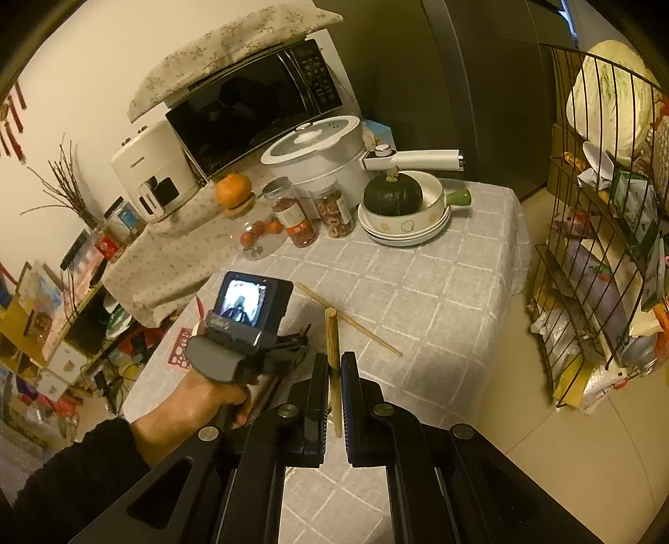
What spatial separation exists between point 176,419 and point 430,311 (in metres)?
0.350

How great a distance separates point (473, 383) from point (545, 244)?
12.73 inches

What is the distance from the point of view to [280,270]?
0.521 metres

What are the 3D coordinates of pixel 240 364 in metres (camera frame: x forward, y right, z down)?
(0.212, -0.085, 0.062)

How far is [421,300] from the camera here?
1.206 ft

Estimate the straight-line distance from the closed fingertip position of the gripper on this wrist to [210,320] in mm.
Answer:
195

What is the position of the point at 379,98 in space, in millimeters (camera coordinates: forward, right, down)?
(687, 147, -670)

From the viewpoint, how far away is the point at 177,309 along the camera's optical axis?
2.654 feet

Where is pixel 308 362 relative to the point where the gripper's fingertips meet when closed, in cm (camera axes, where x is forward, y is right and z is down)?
(24.0, -4.2, 6.3)

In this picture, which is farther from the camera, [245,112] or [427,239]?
[245,112]

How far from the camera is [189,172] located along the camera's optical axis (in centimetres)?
64.7

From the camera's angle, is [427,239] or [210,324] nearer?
[210,324]

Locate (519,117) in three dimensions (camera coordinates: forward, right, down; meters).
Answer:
(0.458, 0.520, -0.501)

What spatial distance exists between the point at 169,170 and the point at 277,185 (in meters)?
0.444

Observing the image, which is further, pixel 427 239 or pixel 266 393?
pixel 427 239

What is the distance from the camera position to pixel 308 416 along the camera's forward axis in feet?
0.271

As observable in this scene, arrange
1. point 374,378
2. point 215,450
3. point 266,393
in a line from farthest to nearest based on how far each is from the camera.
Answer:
point 266,393
point 374,378
point 215,450

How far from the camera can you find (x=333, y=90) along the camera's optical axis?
558 millimetres

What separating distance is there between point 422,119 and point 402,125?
4.81 inches

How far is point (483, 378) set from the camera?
28.2 centimetres

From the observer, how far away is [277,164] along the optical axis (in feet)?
1.497

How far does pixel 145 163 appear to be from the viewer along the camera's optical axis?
52.3cm

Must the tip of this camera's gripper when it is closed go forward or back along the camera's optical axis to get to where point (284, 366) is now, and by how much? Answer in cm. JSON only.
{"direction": "forward", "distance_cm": 13.2}

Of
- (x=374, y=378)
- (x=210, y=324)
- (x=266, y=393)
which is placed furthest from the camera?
(x=266, y=393)

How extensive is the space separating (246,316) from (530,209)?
968 millimetres

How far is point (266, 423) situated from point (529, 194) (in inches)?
42.45

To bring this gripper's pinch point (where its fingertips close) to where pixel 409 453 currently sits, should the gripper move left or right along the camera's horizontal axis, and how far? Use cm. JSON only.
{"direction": "right", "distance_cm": 2.0}
